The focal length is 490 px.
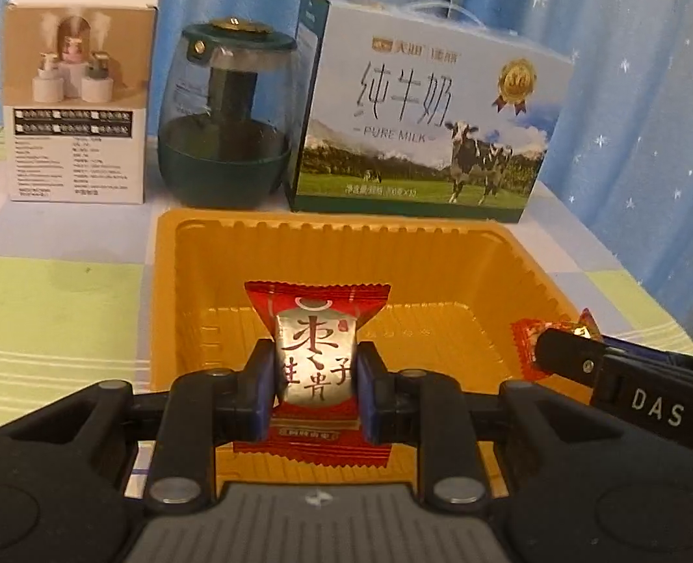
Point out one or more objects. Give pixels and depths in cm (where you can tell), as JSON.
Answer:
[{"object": "checked tablecloth", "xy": [6, 310], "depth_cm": 27.6}, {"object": "red snack packet", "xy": [315, 366], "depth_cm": 13.9}, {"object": "orange tray", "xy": [201, 290], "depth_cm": 32.0}, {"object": "dark green glass jar", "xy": [226, 117]}, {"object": "white humidifier box", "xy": [80, 103], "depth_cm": 33.9}, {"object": "blue milk carton", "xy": [424, 115], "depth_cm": 43.2}]

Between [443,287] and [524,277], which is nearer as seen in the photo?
[524,277]

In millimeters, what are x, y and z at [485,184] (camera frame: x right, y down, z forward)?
(152, -102, 502)

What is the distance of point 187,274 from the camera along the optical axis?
11.72 inches

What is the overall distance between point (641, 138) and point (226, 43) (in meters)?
0.685

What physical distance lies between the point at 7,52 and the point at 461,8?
21.00 inches

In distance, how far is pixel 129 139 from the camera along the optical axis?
1.229 ft

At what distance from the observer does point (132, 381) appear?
0.888ft

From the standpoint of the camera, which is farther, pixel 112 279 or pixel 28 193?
pixel 28 193

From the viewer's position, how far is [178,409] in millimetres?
83

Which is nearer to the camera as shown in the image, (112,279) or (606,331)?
(112,279)

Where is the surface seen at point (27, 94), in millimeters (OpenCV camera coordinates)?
(-264, -150, 316)

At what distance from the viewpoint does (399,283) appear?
14.67 inches

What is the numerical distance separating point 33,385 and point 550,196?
0.660 metres

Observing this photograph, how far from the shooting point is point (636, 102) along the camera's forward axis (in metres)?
0.634

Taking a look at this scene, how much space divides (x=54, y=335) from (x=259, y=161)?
0.226m

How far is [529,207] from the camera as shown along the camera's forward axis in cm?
59.8

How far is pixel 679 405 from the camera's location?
0.115 m
